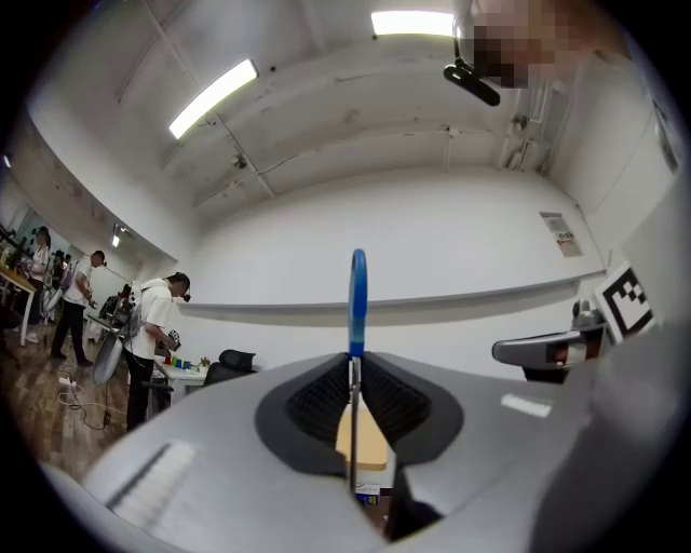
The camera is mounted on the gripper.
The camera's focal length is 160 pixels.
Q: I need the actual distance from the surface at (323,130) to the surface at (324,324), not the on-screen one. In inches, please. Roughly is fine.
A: 79 in
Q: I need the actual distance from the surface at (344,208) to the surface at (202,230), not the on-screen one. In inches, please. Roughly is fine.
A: 104 in
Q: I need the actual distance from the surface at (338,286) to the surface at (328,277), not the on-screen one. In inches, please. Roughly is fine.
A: 5 in
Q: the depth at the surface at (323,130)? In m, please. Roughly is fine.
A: 1.43 m
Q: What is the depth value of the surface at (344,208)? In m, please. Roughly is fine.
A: 1.55 m
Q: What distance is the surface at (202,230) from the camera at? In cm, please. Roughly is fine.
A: 226 cm
